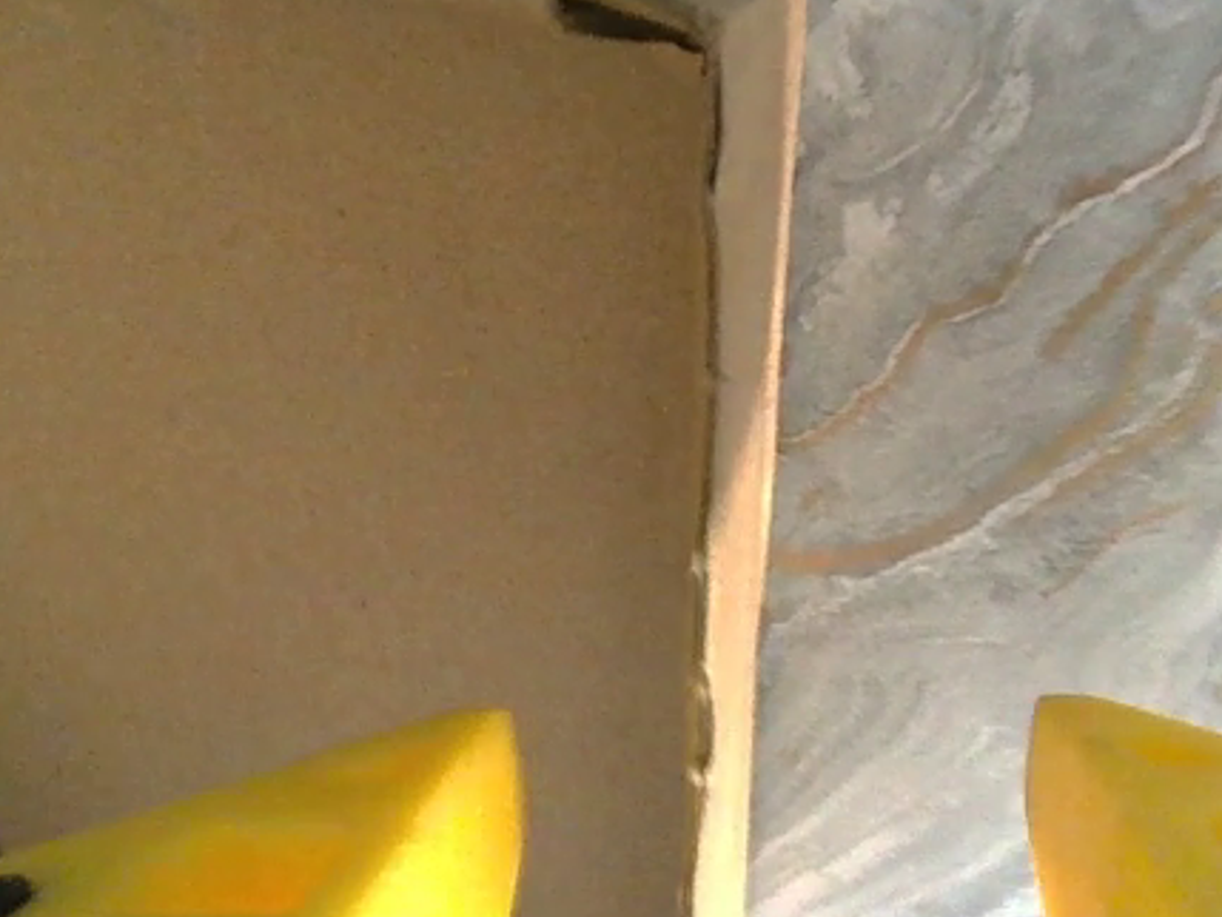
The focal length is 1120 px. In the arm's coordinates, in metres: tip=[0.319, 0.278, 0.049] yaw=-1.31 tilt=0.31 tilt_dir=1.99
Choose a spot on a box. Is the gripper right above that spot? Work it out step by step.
Box: pixel (320, 217)
Where the gripper would land: (861, 533)
Offset right in the image: about -0.059 m
Offset up in the image: about 0.032 m
Image right, in the arm's axes = (cos(yaw), sin(yaw)) = (cos(-1.31), sin(-1.31)) = (0.258, -0.966)
Image up, in the arm's axes = (-sin(yaw), cos(yaw)) = (0.966, 0.258)
Move = offset right * image right + offset up * image up = -0.059 * (0.258, -0.966) + 0.032 * (0.966, 0.258) = (0.016, 0.065) m
New position = tip + move = (0.319, 0.278) + (0.016, 0.065) = (0.335, 0.343) m
Length of the move = sqrt(0.016^2 + 0.065^2) = 0.067 m
Lined up (within 0.02 m)? 0.067 >= 0.02, so no
